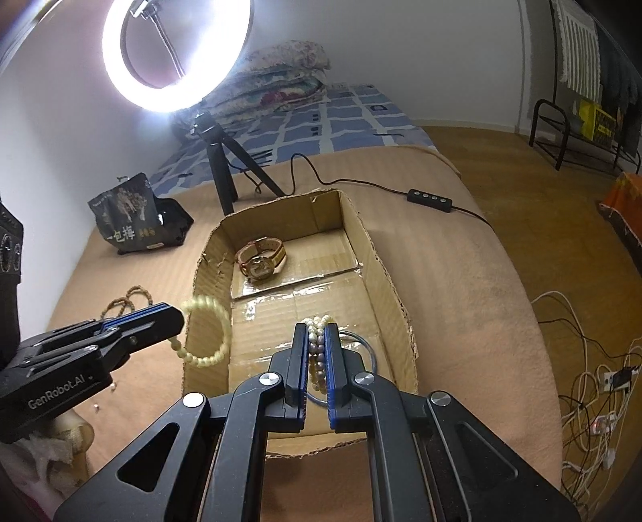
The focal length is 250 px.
Input: How far off is the cardboard box at (333, 272) from the small black tripod at (206, 125)? Roughly is fine. Answer in a sentence.
Output: The estimated distance from the cardboard box at (333, 272) to the small black tripod at (206, 125) is 27 cm.
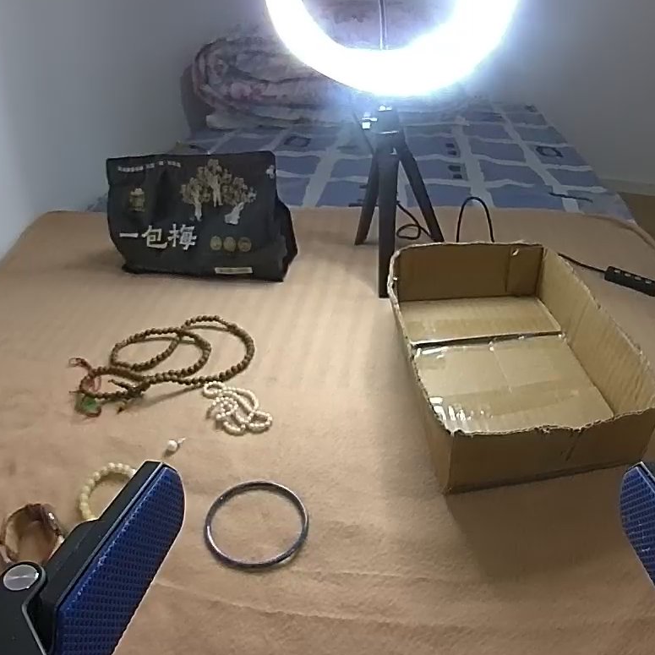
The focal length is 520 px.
Input: How far off is the dark snack bag at (180, 215) from the cardboard box at (532, 384)? Roughly is fine. Answer in a sentence.
Output: The estimated distance from the dark snack bag at (180, 215) to the cardboard box at (532, 384) is 44 cm.
